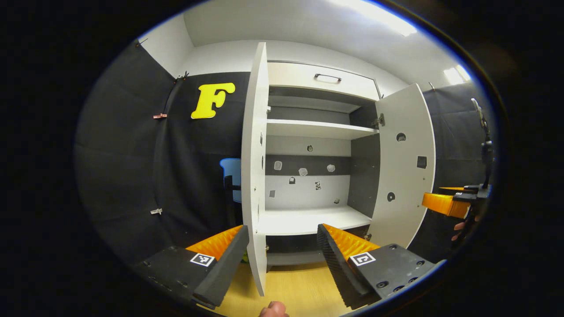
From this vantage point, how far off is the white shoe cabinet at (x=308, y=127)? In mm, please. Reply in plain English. Approximately 538 millimetres.
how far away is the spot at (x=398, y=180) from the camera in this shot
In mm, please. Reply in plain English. Maybe 373 millimetres.
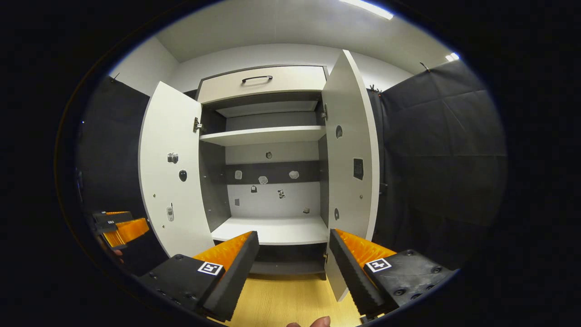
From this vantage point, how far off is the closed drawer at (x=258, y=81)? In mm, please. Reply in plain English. Approximately 430 millimetres.
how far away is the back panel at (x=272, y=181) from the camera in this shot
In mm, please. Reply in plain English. Maybe 741 millimetres.
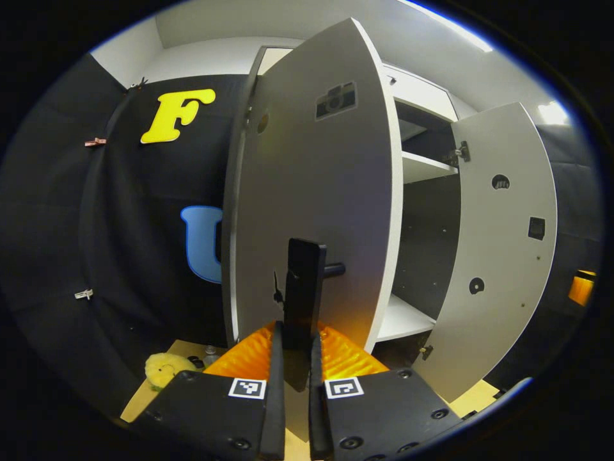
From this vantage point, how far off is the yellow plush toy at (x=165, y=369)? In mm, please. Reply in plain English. Approximately 350 millimetres.
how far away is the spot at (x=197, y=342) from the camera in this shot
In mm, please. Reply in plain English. Maybe 696 millimetres.
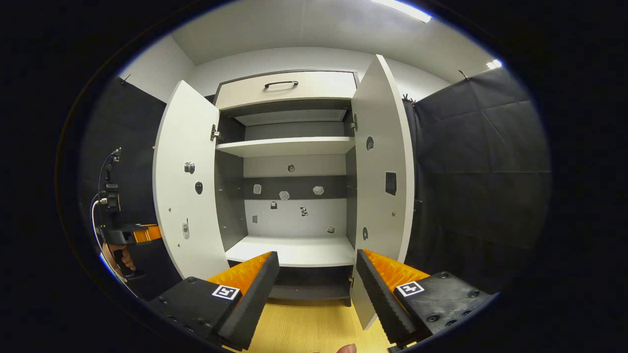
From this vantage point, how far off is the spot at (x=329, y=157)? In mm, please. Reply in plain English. Approximately 747 millimetres.
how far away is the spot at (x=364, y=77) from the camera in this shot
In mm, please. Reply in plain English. Maybe 299 millimetres.
